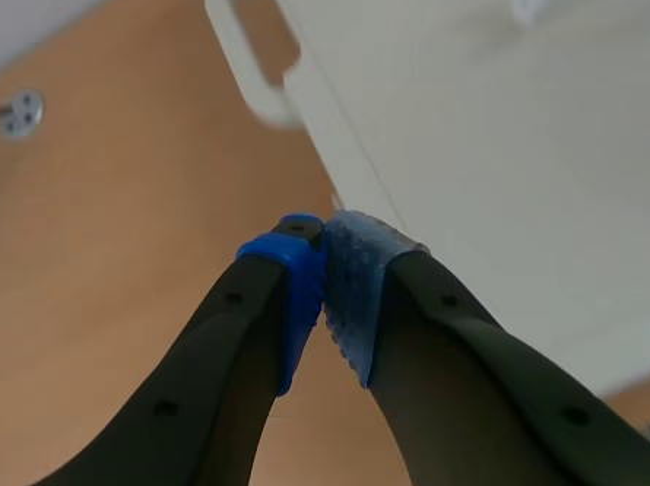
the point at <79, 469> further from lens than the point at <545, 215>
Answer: no
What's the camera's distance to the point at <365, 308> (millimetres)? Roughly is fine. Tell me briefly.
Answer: It's roughly 112 mm from the lens.
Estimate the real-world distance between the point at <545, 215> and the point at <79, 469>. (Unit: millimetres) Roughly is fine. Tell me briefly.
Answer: Approximately 235 mm.
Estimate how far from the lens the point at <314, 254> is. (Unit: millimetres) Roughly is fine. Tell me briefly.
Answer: Approximately 119 mm.
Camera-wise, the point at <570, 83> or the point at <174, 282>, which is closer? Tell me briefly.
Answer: The closer one is the point at <570, 83>.
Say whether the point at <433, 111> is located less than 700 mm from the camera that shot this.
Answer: yes
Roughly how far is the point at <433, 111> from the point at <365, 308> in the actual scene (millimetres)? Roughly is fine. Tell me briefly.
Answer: Approximately 196 mm.
